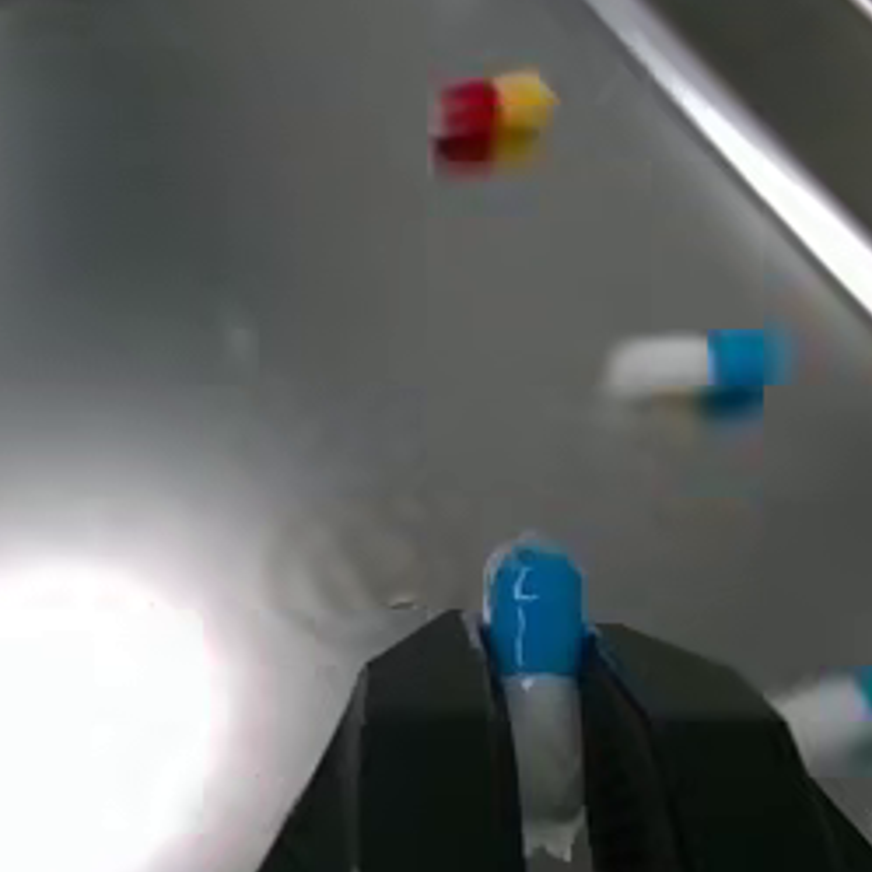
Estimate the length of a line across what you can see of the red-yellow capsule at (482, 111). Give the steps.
True size ≈ 2.0 cm
Opposite edges: (438, 120), (555, 98)
Size in pixels = √((555 − 438)² + (120 − 98)²) = 119 px
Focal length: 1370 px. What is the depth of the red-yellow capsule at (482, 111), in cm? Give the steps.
Depth = focal length × true size / size in pixels = 1370 × 2.0 / 119 = 23.0 cm
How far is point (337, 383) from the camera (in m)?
0.190
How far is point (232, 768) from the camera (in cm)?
15.9
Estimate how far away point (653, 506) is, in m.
0.183
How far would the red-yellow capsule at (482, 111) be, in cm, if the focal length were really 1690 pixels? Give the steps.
Depth = focal length × true size / size in pixels = 1690 × 2.0 / 119 = 28.4 cm
